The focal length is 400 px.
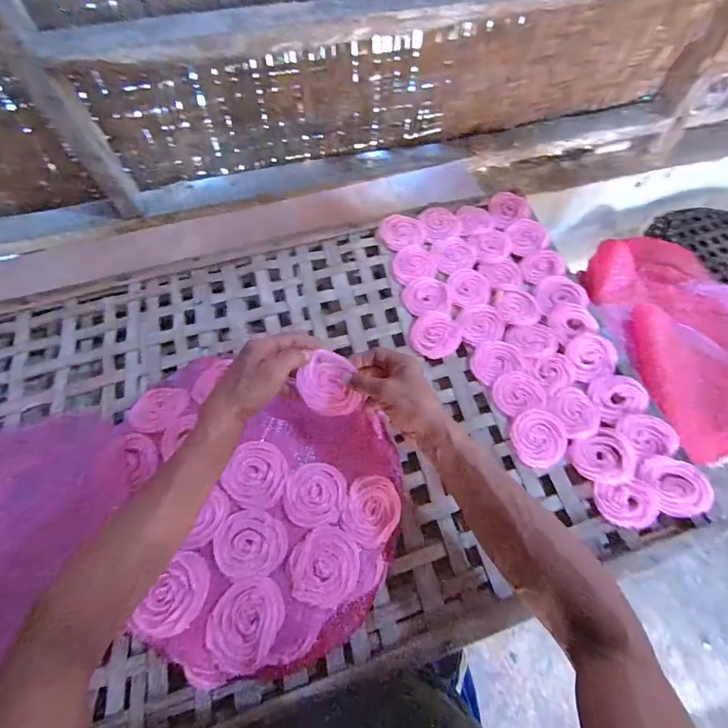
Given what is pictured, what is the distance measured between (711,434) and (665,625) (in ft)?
2.698

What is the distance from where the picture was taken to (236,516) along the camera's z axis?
0.451 metres

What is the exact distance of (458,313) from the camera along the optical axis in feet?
2.028

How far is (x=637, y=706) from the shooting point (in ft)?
0.868

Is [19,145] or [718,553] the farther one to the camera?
[718,553]

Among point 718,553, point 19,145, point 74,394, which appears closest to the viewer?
point 74,394

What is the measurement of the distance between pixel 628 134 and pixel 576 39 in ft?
1.035

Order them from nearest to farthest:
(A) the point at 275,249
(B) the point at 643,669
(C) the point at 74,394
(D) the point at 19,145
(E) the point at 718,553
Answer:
(B) the point at 643,669 < (C) the point at 74,394 < (A) the point at 275,249 < (D) the point at 19,145 < (E) the point at 718,553

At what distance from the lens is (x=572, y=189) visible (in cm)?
110.2

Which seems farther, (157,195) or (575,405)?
(157,195)

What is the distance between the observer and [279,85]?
76.8cm

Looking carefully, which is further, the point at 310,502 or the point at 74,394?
the point at 74,394

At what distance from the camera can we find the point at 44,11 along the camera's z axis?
0.608m

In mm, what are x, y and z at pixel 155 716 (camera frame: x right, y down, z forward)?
(-204, 346, 392)

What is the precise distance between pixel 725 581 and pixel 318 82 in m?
1.812

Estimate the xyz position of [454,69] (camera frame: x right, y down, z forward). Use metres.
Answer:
(0.183, -0.599, 0.812)

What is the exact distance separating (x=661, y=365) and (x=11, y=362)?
120.0 centimetres

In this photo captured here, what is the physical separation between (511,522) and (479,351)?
0.903 ft

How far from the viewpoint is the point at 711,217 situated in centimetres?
110.5

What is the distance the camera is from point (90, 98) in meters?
0.697

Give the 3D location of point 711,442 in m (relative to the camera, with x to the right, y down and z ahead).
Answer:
(0.710, 0.160, 0.816)

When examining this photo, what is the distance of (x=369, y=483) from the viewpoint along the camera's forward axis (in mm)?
481

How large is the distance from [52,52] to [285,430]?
658mm
